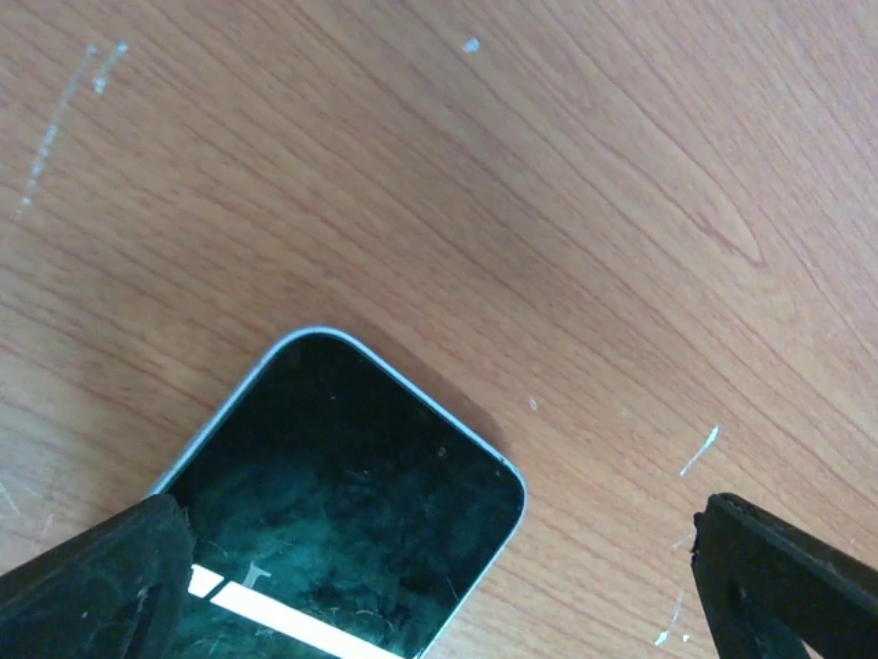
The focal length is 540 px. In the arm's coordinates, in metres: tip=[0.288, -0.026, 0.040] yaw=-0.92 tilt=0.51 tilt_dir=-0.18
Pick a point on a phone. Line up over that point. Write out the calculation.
Phone: pixel (351, 511)
Going straight down, the gripper lands at: (395, 476)
Error right in the image ≈ -0.009 m
Error up in the image ≈ -0.007 m
Image right, in the arm's axes = (cos(yaw), sin(yaw)) = (cos(-0.92), sin(-0.92)) = (0.606, -0.796)
Image up, in the arm's axes = (-sin(yaw), cos(yaw)) = (0.796, 0.606)
Move = error right × image right + error up × image up = -0.009 × (0.606, -0.796) + (-0.007) × (0.796, 0.606) = (-0.011, 0.003) m
New position = tip + move = (0.288, -0.026) + (-0.011, 0.003) = (0.277, -0.023) m
Distance to move = √((-0.011)² + 0.003²) = 0.011 m
Lined up already (within 0.02 m)? 0.011 < 0.02, so yes
